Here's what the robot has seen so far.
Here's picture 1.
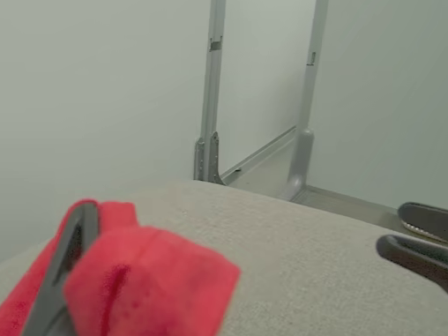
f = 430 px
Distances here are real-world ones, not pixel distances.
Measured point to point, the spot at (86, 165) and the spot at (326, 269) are 59 centimeters apart.
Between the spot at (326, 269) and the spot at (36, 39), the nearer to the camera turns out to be the spot at (326, 269).
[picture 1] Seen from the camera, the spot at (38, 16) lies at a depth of 70 centimeters.
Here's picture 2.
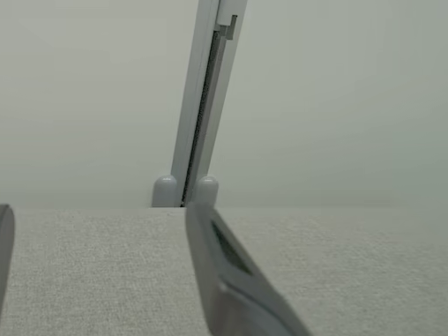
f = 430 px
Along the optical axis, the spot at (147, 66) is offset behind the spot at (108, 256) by 33 centimeters.
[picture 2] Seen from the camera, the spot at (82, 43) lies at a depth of 60 centimeters.
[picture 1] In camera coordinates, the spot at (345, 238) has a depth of 57 centimeters.
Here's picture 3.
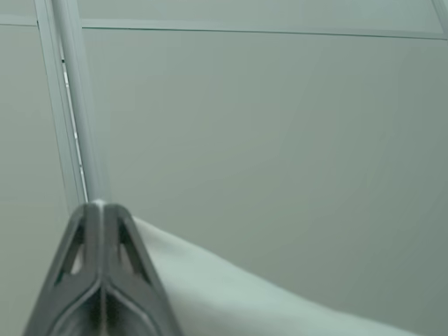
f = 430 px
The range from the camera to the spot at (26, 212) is 58 centimeters.
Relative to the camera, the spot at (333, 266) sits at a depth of 74 centimeters.
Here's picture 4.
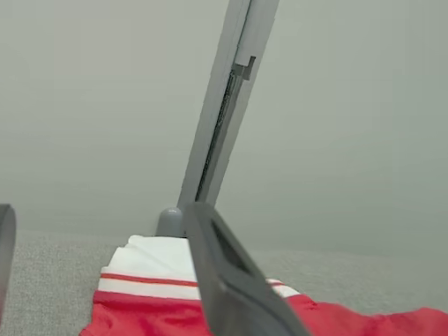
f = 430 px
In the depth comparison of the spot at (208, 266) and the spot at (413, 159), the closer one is the spot at (208, 266).
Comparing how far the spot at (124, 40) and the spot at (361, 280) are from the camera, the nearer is the spot at (361, 280).
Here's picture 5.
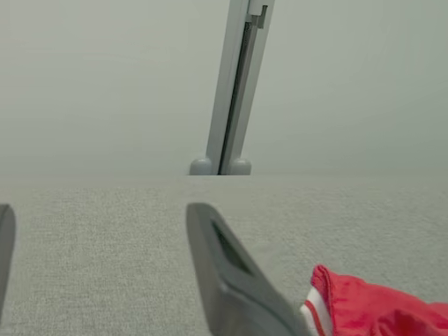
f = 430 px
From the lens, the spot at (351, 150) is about 91 centimeters away.
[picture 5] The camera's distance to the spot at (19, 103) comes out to 67 centimeters.
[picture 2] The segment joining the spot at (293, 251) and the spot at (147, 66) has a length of 39 centimeters.
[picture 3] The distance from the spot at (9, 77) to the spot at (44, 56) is 7 centimeters.
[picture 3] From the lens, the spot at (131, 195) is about 67 centimeters away.
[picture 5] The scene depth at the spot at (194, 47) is 73 centimeters.
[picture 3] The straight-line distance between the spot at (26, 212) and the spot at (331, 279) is 48 centimeters.
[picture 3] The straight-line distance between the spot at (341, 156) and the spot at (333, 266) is 19 centimeters.
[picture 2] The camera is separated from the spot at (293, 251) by 38 centimeters.
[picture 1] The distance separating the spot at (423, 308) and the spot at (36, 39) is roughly 68 centimeters.
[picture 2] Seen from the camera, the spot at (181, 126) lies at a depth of 72 centimeters.
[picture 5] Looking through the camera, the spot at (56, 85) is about 68 centimeters away.
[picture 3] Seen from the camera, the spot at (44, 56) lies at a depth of 64 centimeters.
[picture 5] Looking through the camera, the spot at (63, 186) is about 41 centimeters away.
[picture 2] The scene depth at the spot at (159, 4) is 62 centimeters.
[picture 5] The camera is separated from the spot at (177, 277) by 30 centimeters.
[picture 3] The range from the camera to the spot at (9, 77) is 61 centimeters.
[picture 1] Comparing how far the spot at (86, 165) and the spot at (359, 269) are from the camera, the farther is the spot at (86, 165).
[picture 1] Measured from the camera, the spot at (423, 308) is 44 centimeters away.
